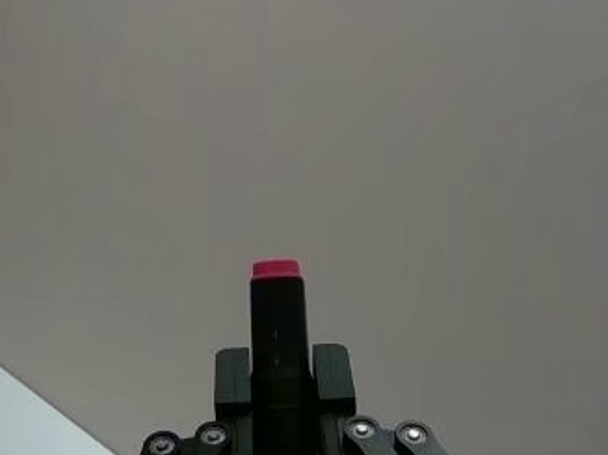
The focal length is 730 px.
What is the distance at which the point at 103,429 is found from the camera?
60.4 centimetres

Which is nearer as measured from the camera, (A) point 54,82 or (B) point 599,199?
(B) point 599,199

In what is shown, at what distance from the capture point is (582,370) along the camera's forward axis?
35.3 cm

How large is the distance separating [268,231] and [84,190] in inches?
8.63

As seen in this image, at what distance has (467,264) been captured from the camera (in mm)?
389

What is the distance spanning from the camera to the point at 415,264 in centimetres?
41.0

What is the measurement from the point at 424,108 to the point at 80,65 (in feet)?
1.145

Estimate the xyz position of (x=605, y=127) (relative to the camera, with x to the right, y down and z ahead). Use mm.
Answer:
(138, -47, 340)

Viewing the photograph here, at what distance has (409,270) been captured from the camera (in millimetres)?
413

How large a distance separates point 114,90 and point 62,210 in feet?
0.417

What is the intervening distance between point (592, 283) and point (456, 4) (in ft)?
0.517

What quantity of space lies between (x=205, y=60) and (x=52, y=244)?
24.8cm

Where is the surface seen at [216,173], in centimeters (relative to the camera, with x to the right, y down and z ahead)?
(-6.2, -3.9, 51.3)

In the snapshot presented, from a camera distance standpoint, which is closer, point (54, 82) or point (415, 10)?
point (415, 10)

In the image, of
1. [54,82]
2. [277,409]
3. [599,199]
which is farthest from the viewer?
[54,82]

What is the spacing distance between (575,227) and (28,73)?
0.534 metres

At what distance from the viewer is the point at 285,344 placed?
155mm

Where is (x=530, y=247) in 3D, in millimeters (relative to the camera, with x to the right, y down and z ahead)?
(110, 9, 367)

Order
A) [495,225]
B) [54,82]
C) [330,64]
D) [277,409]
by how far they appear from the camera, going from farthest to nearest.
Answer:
[54,82] → [330,64] → [495,225] → [277,409]

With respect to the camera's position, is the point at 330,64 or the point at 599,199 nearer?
the point at 599,199

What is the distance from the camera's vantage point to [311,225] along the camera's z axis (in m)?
0.459

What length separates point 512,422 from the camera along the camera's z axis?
1.238ft

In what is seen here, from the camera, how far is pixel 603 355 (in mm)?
346
